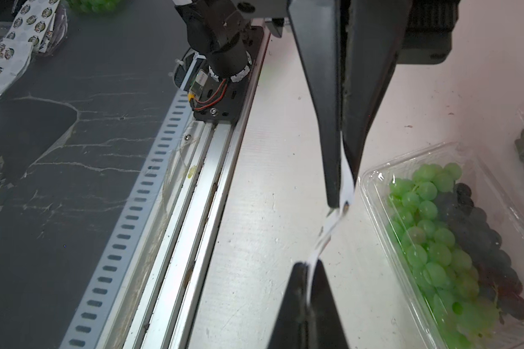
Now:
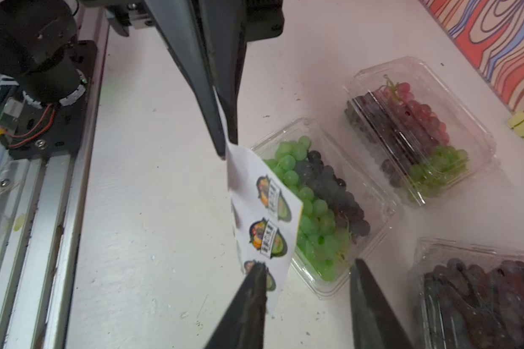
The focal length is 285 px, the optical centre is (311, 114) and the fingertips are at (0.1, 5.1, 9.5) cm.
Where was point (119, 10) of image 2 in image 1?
[276, 18]
